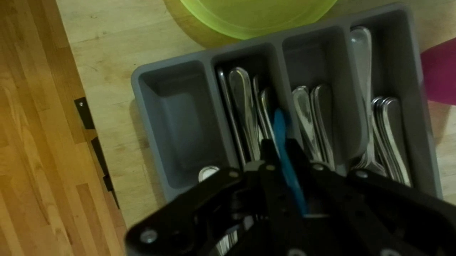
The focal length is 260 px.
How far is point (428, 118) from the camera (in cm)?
24.0
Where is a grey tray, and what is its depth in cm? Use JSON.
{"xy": [183, 124], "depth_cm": 27.5}
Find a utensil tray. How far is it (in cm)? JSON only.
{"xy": [279, 49], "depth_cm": 22.8}
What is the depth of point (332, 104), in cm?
27.0
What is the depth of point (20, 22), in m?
1.115
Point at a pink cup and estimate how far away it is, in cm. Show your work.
Location: (442, 73)
Edges: (438, 44), (438, 102)
Span in pixels = 102 − 44 = 58 px
Real span ≈ 5.4 cm
Distance = focal length × real span ÷ span in pixels = 260 × 5.4 ÷ 58 = 24.2 cm
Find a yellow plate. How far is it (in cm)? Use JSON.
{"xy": [258, 16], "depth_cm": 26.7}
